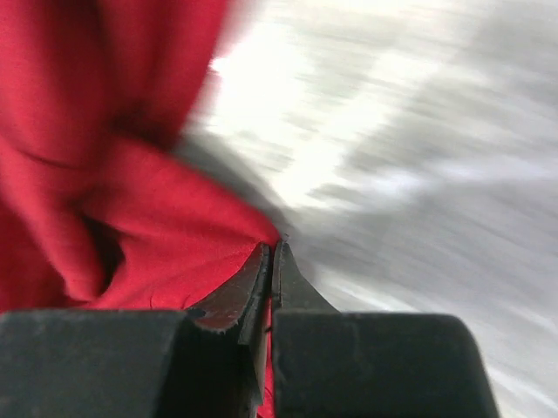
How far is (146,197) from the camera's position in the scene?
138 mm

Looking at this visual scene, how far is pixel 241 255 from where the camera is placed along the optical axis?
147 mm

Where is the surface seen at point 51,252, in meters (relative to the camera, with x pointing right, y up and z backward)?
(-0.104, -0.020, -0.150)

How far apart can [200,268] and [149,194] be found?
0.136 ft

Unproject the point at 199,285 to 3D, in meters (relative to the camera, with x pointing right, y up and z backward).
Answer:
(-0.040, -0.036, -0.160)

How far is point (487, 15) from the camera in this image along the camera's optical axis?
0.09 m

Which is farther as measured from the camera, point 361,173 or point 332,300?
point 332,300

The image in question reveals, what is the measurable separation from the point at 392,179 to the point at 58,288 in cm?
21.1

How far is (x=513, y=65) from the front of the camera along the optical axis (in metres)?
0.09

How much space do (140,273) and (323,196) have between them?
99 millimetres

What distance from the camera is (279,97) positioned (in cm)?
11.4

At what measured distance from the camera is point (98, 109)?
10.9cm

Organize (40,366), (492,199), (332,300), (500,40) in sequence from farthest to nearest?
(332,300) > (492,199) > (500,40) > (40,366)

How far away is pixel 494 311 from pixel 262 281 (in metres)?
0.10

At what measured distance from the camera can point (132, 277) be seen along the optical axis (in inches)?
6.64

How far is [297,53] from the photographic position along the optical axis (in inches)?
4.14

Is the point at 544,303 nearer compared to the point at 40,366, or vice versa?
the point at 40,366

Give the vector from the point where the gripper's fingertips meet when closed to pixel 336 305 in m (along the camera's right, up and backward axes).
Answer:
(0.029, -0.028, -0.012)

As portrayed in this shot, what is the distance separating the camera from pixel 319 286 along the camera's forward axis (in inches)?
6.22

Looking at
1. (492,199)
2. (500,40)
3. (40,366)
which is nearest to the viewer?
(40,366)

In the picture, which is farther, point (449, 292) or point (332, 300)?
point (332, 300)

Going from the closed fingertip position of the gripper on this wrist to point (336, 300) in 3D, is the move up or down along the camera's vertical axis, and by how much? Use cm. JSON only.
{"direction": "down", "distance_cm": 2.5}

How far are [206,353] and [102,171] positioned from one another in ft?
0.35

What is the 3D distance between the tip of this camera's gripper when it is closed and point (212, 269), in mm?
30

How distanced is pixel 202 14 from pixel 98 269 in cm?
12.8

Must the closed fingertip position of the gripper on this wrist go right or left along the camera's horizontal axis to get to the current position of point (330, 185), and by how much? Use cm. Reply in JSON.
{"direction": "right", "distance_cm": 2.2}

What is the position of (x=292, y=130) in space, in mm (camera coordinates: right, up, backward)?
(2, 27, -120)
